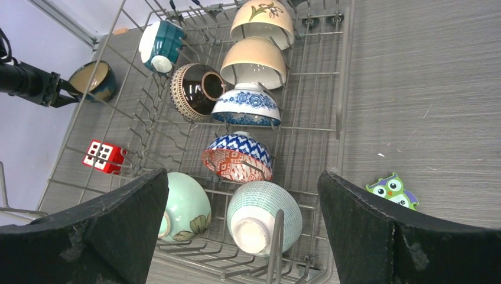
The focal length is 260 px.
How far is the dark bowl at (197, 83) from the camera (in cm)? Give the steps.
Actual size ≈ 10.1 cm
Edges: (180, 113), (209, 66)
Size in pixels = √((209 - 180)² + (113 - 66)²) = 55 px
Depth = focal length · actual size / size in pixels = 260 · 10.1 / 55 = 47.7 cm
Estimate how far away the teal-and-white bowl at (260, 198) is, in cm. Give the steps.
Actual size ≈ 10.1 cm
Edges: (228, 228), (299, 207)
Size in pixels = √((299 - 228)² + (228 - 207)²) = 74 px
Depth = focal length · actual size / size in pixels = 260 · 10.1 / 74 = 35.5 cm
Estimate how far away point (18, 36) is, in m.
0.687
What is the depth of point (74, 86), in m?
0.671
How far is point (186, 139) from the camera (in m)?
0.558
